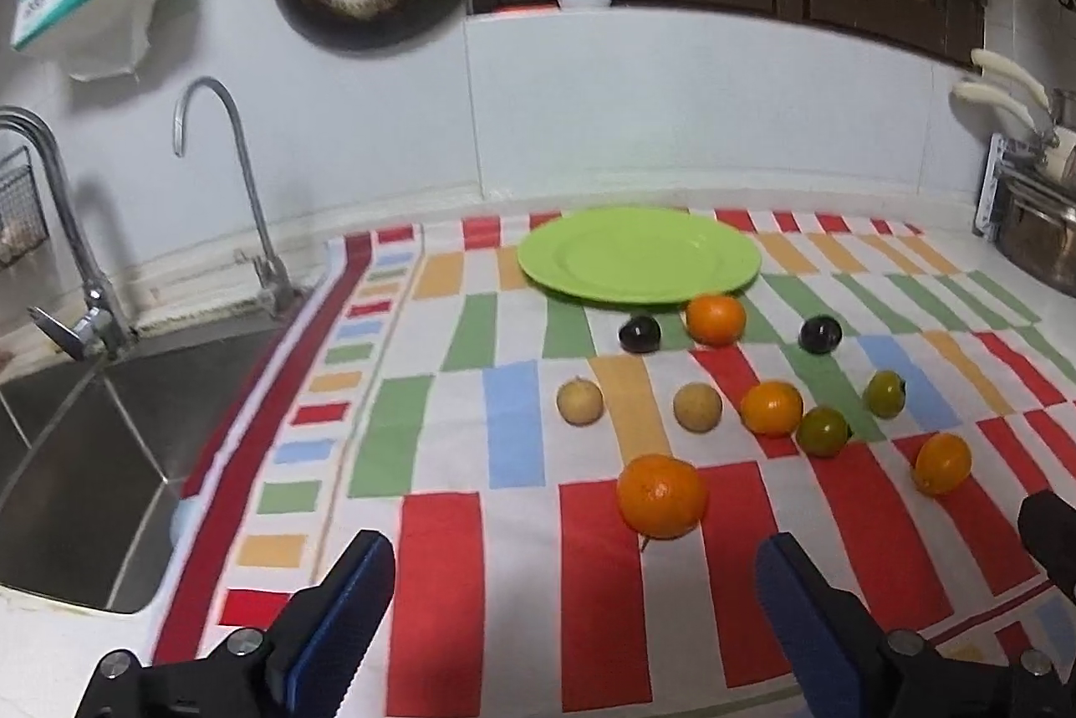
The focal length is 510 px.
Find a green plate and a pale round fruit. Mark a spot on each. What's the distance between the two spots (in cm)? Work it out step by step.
Green plate: at (601, 255), depth ≈ 46.8 cm
Pale round fruit: at (698, 407), depth ≈ 27.2 cm
Offset in the image plane ≈ 14.5 cm
Depth offset = 46.8 - 27.2 = 19.6 cm
Total distance = sqrt(offset in the image plane^2 + depth offset^2) = sqrt(14.5^2 + 19.6^2) = 24.4 cm
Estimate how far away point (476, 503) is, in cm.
24.8
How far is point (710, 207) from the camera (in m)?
0.55
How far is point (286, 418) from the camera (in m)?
0.31
